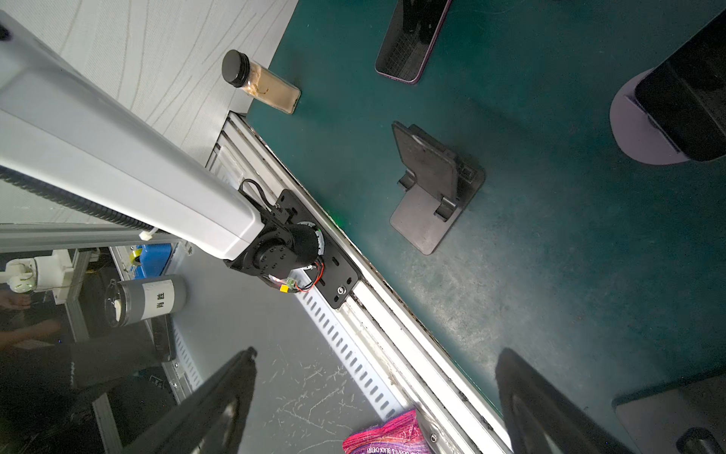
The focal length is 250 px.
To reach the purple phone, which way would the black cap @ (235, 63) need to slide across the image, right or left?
Right.

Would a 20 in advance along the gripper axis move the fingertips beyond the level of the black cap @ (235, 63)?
Yes.

